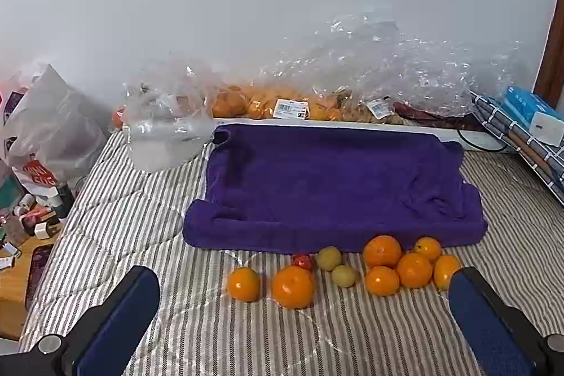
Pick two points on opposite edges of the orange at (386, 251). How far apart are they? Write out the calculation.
Physical span ≈ 4.1 cm
Edges: (362, 251), (401, 251)
Span in the image = 401 - 362 = 39 px
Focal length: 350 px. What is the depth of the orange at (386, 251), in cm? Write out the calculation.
Depth = focal length · physical span / span in the image = 350 · 4.1 / 39 = 36.8 cm
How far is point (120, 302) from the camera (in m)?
0.08
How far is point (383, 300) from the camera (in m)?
0.34
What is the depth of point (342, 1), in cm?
58.8
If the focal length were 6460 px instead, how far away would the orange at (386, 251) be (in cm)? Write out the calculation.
Depth = focal length · physical span / span in the image = 6460 · 4.1 / 39 = 679.1 cm
